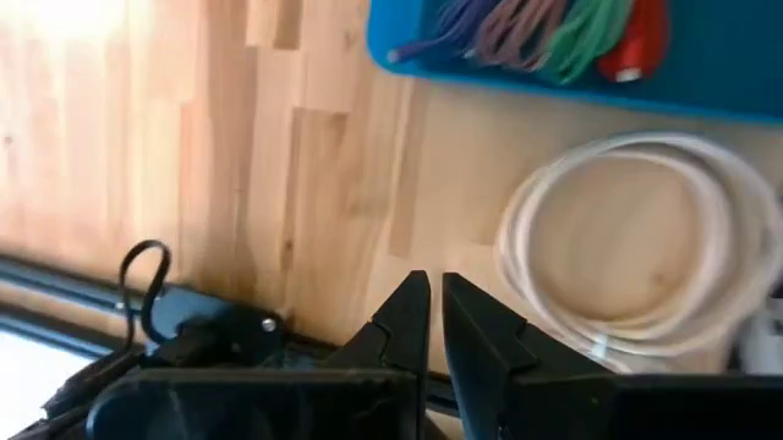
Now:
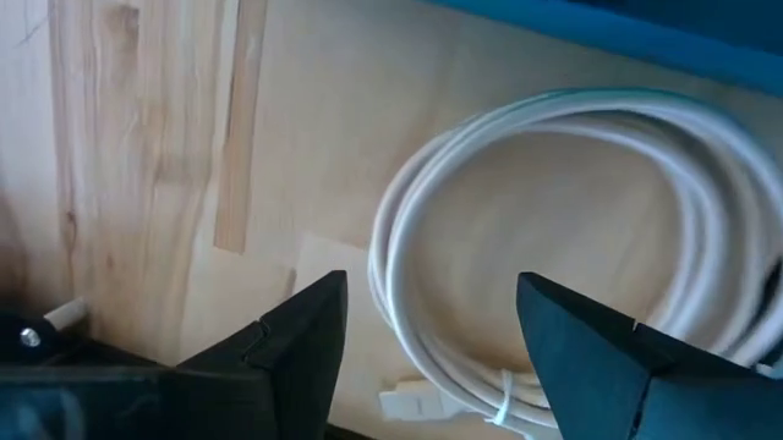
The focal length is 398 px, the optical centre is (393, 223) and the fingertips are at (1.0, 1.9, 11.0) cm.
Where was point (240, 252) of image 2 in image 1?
[406, 257]
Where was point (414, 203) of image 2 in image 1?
[530, 212]
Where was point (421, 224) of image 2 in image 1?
[535, 225]
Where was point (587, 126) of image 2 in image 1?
[634, 152]
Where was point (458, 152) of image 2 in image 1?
[557, 175]
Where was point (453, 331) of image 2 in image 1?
[557, 296]
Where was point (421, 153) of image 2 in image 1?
[532, 178]
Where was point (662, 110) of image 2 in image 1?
[678, 141]
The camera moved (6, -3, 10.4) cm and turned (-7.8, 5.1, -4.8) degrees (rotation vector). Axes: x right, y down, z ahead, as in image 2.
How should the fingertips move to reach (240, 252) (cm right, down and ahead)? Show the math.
Same point in image 1: (406, 257)
Lens distortion: small
Corrected for the turn = (406, 257) rotated by (7.8, -5.1, 4.8) degrees = (370, 202)
Disparity in x = 370 - 240 = 130 px
Pixels from centre = 370 - 393 = -23 px
Depth = (focal length × move right - pixels from centre × move ahead) / disparity = (398 × 6 - (-23) × 10.4) / 130 = (2388 - (-239.2)) / 130 = 2627.2 / 130 = 20.2 cm
Right of the camera = (x - centre x) × depth / focal length = (240 - 393) × 20.2 / 398 = -7.8 cm
Down from the camera = (y - centre y) × depth / focal length = (252 - 223) × 20.2 / 398 = 1.5 cm
From the fingertips = (right, down, depth) - fingertips = (-7.8, 1.5, 20.2) - (1.0, 1.9, 11.0) = (-8.8, -0.4, 9.2) cm
Between the fingers? no
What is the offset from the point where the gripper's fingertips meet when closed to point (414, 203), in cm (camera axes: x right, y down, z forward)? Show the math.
Same point in image 1: (530, 212)
Lens distortion: small
Corrected for the turn = (530, 212) rotated by (7.8, -5.1, 4.8) degrees = (495, 168)
Disparity in x = 495 - 414 = 81 px
Pixels from centre = 495 - 393 = 102 px
Depth = (focal length × move right - pixels from centre × move ahead) / disparity = (398 × 6 - 102 × 10.4) / 81 = (2388 - 1060.8) / 81 = 1327.2 / 81 = 16.4 cm
Right of the camera = (x - centre x) × depth / focal length = (414 - 393) × 16.4 / 398 = 0.9 cm
Down from the camera = (y - centre y) × depth / focal length = (203 - 223) × 16.4 / 398 = -0.8 cm
From the fingertips = (right, down, depth) - fingertips = (0.9, -0.8, 16.4) - (1.0, 1.9, 11.0) = (-0.1, -2.7, 5.4) cm
Between the fingers? no
